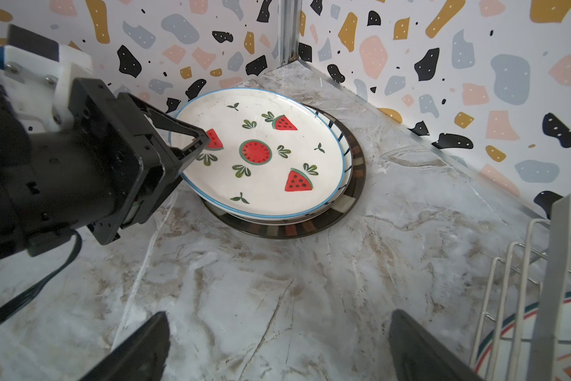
Operator: How much should the hand move in the plane at right angles to the fingers to point right at the dish rack @ (545, 341)?
Robot: Right by 14 cm and down by 3 cm.
Operator: What's the approach-axis offset to the dish rack @ (545, 341) from the fingertips?
Robot: 1 cm.
